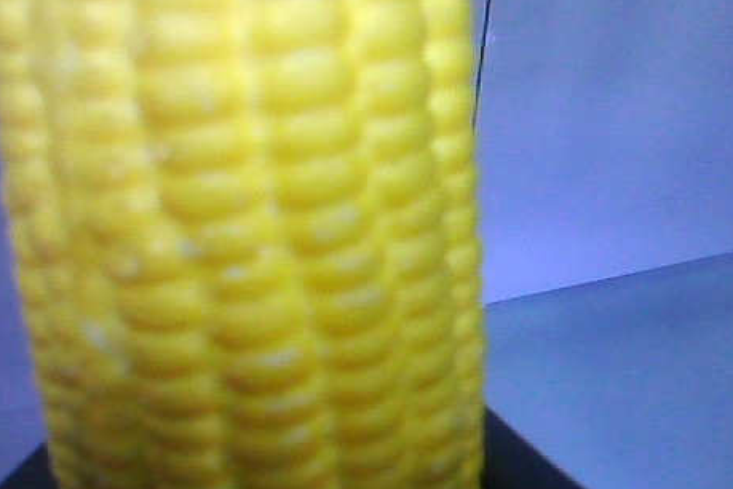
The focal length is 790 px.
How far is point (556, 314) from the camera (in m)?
1.317
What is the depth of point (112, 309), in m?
0.071
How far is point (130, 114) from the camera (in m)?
0.066
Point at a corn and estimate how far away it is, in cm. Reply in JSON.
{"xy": [232, 72], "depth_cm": 6.5}
